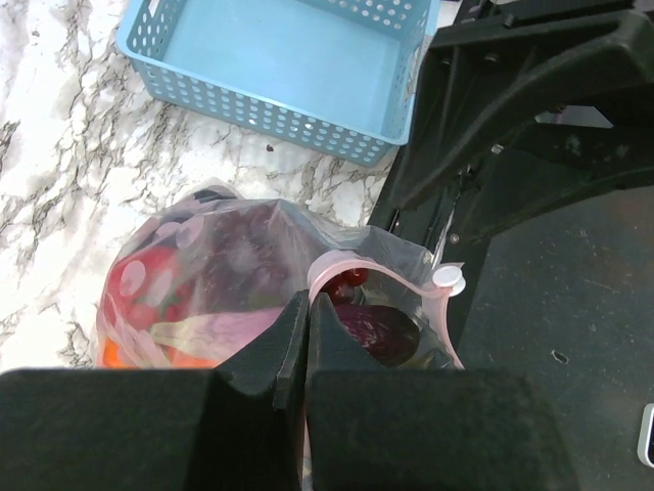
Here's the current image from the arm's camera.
1. Depth to the spot at <347, 76>, please. [millimetres]
about 503 millimeters
2. If I drew a straight line from the spot at <327, 351> to the spot at <101, 175>, how long would it be, in millimetres?
about 417 millimeters
3. Say how far the spot at <394, 58> is from the spot at <52, 184>. [millimetres]
about 428 millimeters
4. depth check: the spot at <327, 351> beyond the spot at <394, 58>?
no
5. distance from the spot at <9, 285> to the spot at <347, 76>, in millimetres?
about 433 millimeters
6. Camera distance of the spot at <353, 463>, in millimetres?
about 29 millimeters
